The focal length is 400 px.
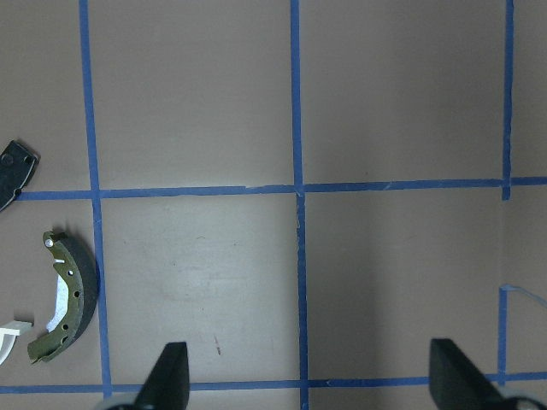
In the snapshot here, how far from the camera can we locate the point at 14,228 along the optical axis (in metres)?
0.47

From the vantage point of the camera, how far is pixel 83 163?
0.46 m

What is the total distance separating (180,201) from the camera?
0.47m

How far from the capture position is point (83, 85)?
1.492ft

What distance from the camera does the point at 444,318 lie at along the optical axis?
18.78 inches

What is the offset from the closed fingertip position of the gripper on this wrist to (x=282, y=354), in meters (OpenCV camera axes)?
(-0.004, 0.122, 0.321)

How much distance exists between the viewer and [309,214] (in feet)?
1.53

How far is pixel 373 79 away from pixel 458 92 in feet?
0.32

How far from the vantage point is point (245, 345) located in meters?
0.48

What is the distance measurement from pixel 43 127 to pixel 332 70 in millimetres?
341

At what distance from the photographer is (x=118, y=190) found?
18.30 inches

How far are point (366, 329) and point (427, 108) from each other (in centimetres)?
27.0

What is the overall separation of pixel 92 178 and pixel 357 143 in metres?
0.31

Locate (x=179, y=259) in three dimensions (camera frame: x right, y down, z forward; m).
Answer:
(-0.114, 0.063, 0.472)

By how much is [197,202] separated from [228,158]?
0.06 metres

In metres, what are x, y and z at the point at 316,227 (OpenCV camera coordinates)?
(0.048, 0.025, 0.468)

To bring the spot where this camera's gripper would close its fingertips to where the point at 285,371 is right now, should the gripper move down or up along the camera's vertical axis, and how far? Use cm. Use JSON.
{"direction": "down", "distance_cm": 14.3}

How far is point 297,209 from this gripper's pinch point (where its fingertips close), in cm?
31.1

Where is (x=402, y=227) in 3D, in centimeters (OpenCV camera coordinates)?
(14.9, 2.5, 46.8)

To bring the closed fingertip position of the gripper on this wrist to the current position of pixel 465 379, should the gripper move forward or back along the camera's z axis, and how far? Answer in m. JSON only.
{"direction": "back", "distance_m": 0.043}

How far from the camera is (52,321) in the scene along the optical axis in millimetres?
469

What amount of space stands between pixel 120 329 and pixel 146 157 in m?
0.21
